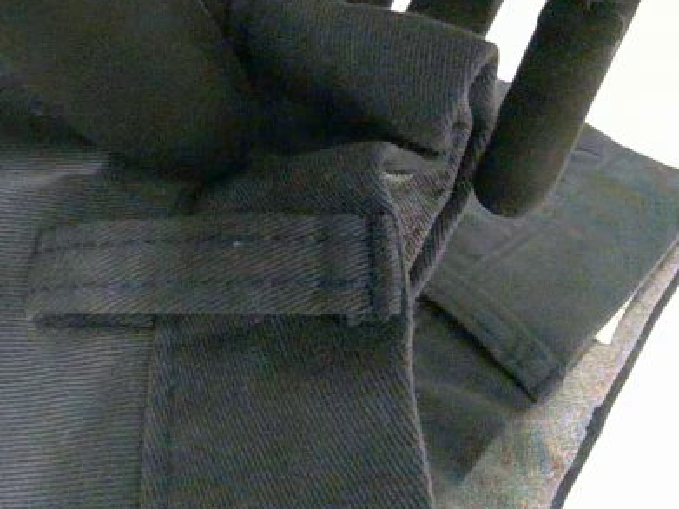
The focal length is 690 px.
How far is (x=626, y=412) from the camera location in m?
0.338

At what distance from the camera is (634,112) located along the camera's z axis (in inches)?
19.31

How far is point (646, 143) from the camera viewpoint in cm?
47.0

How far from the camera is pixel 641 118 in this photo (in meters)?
0.487
